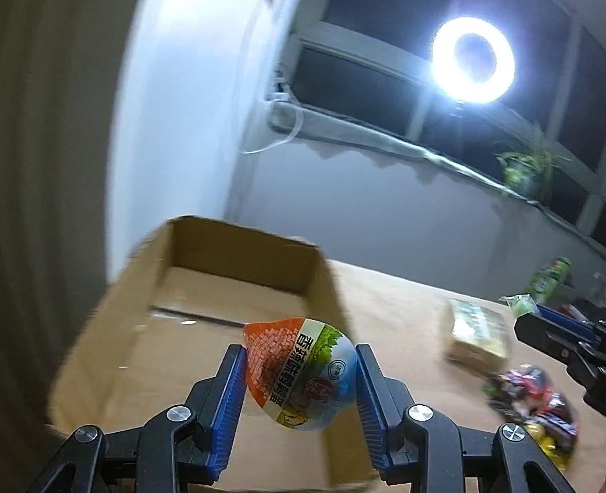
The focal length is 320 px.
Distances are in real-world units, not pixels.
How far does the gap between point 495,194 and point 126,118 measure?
0.994m

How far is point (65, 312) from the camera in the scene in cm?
20.6

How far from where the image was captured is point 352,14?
1249 mm

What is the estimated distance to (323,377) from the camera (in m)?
0.096

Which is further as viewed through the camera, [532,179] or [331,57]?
[331,57]

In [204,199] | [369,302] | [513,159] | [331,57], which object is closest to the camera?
[369,302]

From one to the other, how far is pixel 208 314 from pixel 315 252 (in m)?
0.130

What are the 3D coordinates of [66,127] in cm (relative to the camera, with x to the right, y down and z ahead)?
(-14.2, -7.6, 14.5)

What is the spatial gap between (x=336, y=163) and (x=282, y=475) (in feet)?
2.476

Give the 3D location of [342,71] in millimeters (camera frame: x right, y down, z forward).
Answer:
(195, -864, 1407)

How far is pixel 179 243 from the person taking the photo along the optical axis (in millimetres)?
332

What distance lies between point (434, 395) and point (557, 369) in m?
0.310

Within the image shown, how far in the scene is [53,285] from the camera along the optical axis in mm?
194

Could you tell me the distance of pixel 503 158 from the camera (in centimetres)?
81.8

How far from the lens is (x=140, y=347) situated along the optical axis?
0.226m

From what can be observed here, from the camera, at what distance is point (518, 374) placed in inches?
12.25

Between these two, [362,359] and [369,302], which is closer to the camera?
[362,359]

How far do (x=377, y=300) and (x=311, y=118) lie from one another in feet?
1.771

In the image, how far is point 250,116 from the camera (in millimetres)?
747

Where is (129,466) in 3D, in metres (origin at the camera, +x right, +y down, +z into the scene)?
(-0.044, 0.054, 0.057)

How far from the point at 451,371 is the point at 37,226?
1.371ft

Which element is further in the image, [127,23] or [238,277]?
[238,277]

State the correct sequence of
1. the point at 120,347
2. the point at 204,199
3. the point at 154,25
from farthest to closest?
the point at 204,199, the point at 120,347, the point at 154,25
